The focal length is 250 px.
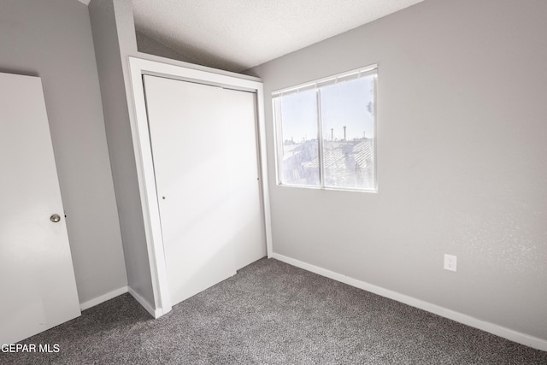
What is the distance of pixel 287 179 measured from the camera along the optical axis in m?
2.92

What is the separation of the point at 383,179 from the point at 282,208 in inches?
48.1

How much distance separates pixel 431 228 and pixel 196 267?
2.06 meters

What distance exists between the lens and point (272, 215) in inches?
122

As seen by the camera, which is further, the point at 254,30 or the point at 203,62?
the point at 203,62

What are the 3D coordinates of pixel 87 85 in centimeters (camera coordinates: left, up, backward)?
(167, 87, -227)

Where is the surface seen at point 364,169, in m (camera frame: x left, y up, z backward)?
(-0.81, 0.11, -2.25)

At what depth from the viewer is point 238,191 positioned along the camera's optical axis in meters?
2.85

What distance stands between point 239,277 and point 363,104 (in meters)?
2.11

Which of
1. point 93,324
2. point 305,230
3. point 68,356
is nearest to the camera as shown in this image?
point 68,356

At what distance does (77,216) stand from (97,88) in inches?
46.5

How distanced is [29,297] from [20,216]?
2.09ft

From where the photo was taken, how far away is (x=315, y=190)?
103 inches

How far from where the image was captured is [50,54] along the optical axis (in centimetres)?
209

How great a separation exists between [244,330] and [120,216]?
1.61m

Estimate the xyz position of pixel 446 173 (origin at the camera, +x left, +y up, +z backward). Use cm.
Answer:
(-124, 6, -181)

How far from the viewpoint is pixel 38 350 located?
1848 millimetres

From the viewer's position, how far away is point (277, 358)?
1.65 meters

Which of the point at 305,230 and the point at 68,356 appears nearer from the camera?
the point at 68,356

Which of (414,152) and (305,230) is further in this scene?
(305,230)

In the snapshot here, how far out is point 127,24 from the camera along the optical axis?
188 centimetres

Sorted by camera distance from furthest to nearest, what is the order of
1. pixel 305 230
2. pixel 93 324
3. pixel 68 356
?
pixel 305 230
pixel 93 324
pixel 68 356

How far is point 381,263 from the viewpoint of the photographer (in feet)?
7.31
